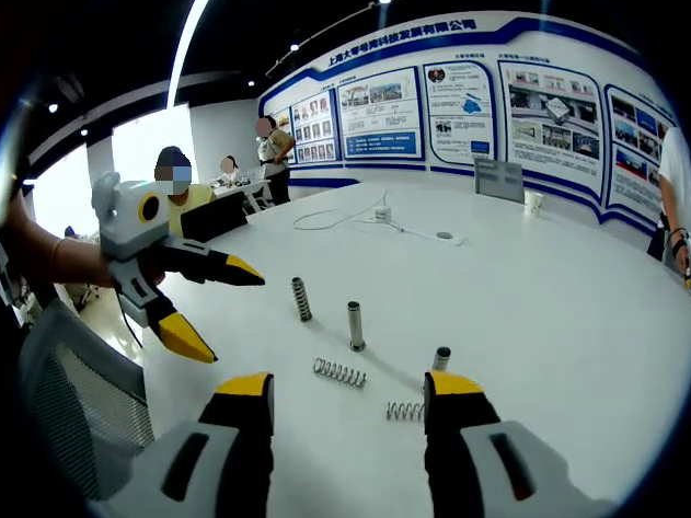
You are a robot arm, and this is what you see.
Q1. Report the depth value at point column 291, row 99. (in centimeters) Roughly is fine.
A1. 310

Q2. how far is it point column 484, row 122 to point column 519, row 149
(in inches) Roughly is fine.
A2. 15

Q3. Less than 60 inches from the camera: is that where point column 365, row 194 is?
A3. yep

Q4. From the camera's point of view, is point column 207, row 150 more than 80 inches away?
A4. yep

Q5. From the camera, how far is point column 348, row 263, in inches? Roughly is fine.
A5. 16

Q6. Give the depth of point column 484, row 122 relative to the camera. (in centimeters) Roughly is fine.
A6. 148

